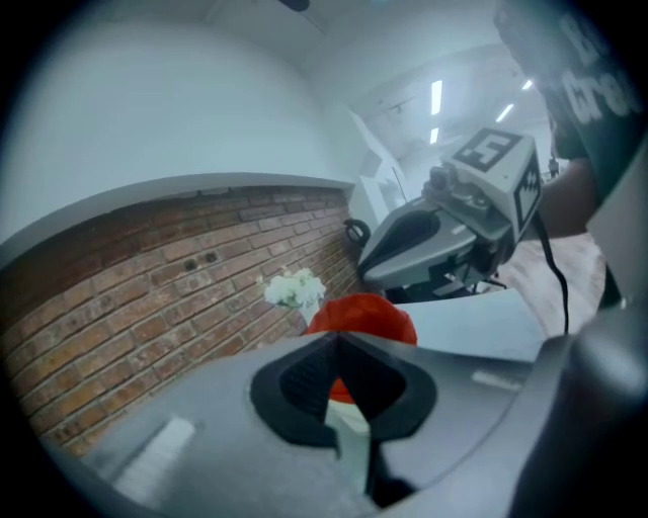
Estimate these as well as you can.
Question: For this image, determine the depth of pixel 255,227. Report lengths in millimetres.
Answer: ~601 mm

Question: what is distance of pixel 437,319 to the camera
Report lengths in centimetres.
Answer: ~41.4 cm

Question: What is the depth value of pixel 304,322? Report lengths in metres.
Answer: ~0.690 m

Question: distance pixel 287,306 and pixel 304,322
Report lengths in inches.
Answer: ~13.9 in

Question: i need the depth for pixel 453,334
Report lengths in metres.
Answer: ~0.331 m

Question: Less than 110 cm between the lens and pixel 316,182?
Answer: Yes

